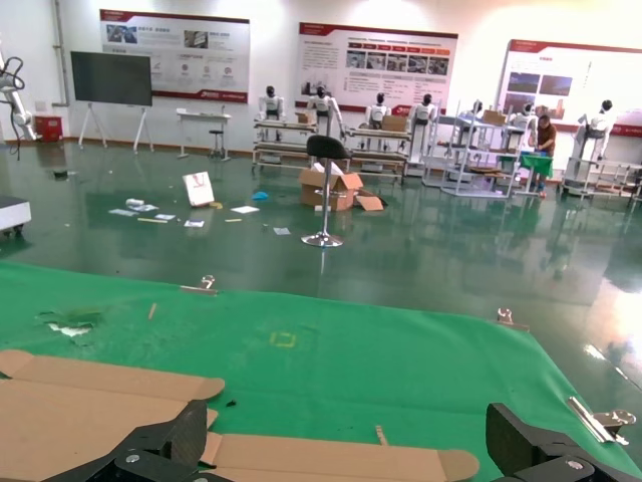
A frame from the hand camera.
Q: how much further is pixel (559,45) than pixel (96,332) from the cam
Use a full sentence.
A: Depth-wise, pixel (559,45) exceeds pixel (96,332) by 4.54 metres.
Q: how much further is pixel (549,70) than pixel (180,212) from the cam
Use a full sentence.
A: Depth-wise, pixel (549,70) exceeds pixel (180,212) by 1.25 metres.
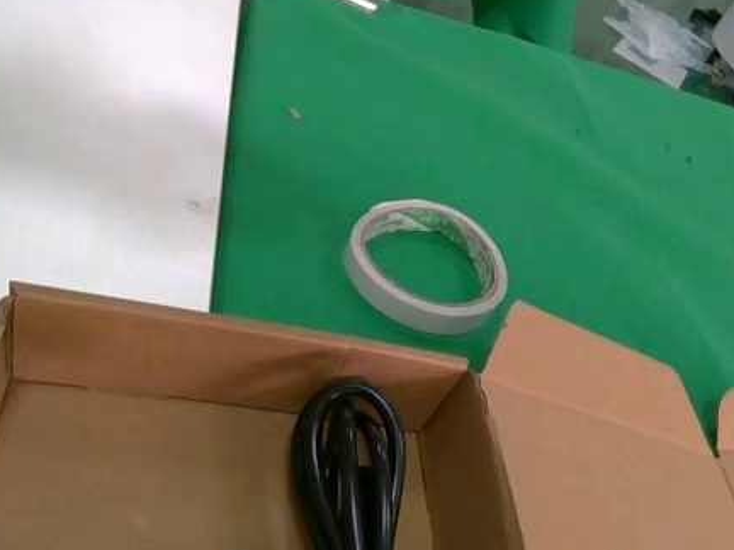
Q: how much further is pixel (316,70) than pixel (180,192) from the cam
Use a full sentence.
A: Depth-wise, pixel (316,70) exceeds pixel (180,192) by 0.13 metres.
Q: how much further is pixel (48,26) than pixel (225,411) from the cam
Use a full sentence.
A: Depth-wise, pixel (48,26) exceeds pixel (225,411) by 0.15 metres.
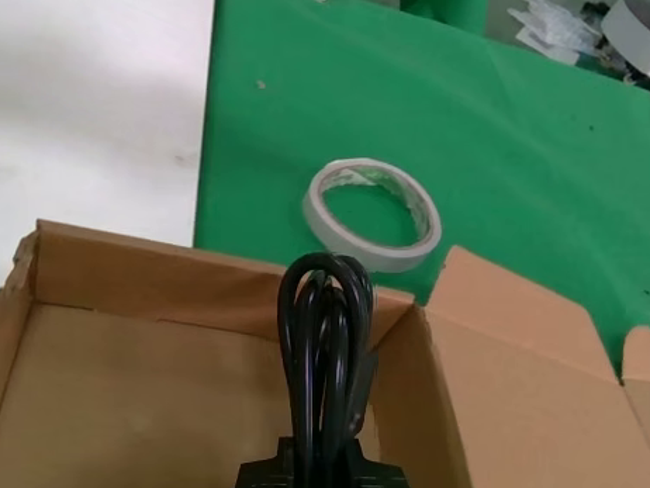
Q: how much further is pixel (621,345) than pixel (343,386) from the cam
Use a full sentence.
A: Depth-wise, pixel (621,345) exceeds pixel (343,386) by 0.24 metres.
